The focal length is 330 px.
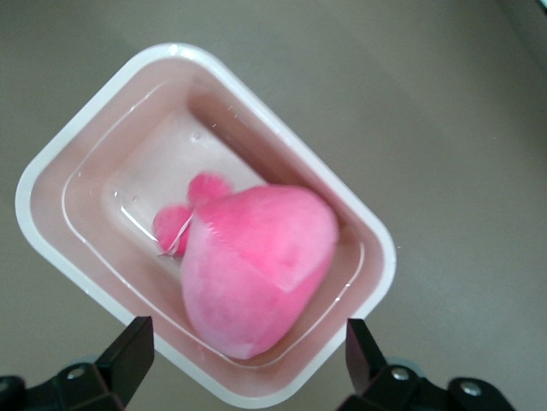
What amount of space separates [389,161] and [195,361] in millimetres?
362

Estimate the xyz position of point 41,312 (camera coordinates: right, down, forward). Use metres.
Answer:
(-0.309, 0.140, 0.432)

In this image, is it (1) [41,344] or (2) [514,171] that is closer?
(1) [41,344]

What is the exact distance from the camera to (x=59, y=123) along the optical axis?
42.1 centimetres

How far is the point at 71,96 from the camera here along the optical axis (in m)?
0.420

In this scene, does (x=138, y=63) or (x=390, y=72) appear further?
(x=390, y=72)

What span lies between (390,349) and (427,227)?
194mm

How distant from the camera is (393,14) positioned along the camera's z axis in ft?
1.524

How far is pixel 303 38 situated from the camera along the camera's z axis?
1.481 feet

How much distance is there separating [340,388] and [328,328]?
208mm

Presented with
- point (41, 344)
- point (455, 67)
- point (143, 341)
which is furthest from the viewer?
point (455, 67)

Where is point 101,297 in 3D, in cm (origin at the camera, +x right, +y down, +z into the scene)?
(-16.6, 8.6, 31.3)

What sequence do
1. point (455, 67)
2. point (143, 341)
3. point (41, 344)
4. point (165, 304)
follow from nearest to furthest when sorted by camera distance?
point (143, 341) → point (165, 304) → point (41, 344) → point (455, 67)

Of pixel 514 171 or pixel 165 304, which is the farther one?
pixel 514 171

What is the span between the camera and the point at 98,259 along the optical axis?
0.355 m

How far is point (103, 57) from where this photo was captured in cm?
42.2

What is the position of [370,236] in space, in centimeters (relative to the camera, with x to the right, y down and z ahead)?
(9.9, 3.1, 34.6)

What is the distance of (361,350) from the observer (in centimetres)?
12.1

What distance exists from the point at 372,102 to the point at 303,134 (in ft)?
0.361

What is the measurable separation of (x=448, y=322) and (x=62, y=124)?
24.33 inches

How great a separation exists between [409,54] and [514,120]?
0.193m

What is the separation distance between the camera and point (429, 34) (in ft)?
1.552

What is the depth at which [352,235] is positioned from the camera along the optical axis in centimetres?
39.3
